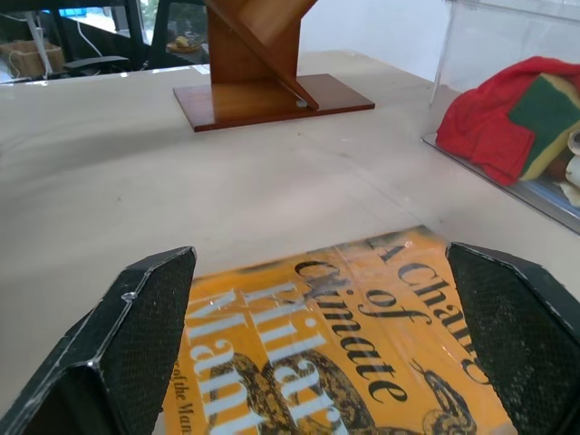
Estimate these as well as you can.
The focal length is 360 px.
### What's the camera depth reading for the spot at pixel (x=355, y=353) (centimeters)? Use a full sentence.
In camera coordinates, the spot at pixel (x=355, y=353) has a depth of 20.9 centimeters.

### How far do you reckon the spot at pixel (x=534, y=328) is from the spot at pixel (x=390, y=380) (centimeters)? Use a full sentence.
The distance of the spot at pixel (x=534, y=328) from the spot at pixel (x=390, y=380) is about 14.9 centimeters.

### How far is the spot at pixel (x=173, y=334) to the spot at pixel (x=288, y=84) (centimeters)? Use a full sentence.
The segment joining the spot at pixel (x=173, y=334) and the spot at pixel (x=288, y=84) has a length of 51.3 centimeters.

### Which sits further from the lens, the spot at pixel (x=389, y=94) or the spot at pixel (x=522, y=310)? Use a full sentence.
Between the spot at pixel (x=522, y=310) and the spot at pixel (x=389, y=94), the one lying at greater depth is the spot at pixel (x=389, y=94).

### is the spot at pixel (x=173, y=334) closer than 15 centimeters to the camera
Yes

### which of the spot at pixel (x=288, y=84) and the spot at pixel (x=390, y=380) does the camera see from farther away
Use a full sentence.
Between the spot at pixel (x=288, y=84) and the spot at pixel (x=390, y=380), the object deeper in the scene is the spot at pixel (x=288, y=84).

